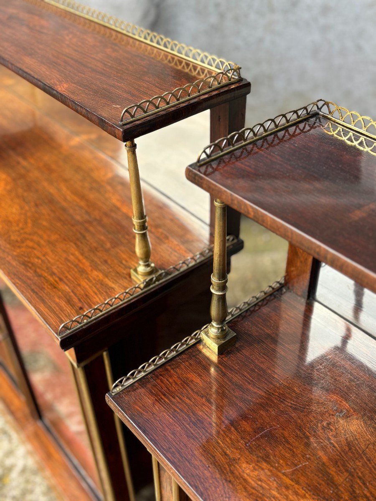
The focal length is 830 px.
<question>In this image, is the dark wooden leg at (219,130) narrower than 0.1 feet? Yes or no?</question>
<answer>No.</answer>
<question>How far back from the lens is the square brass column base at (218,342)? A rough figure will do.</question>
<answer>Approximately 4 feet.</answer>
<question>Guess how far the dark wooden leg at (219,130) is from the lens. A rough figure will do.</question>
<answer>Approximately 4 feet.</answer>
<question>Before the grasp: does the square brass column base at (218,342) fit within a 0.07 feet grip aperture? Yes or no?</question>
<answer>No.</answer>
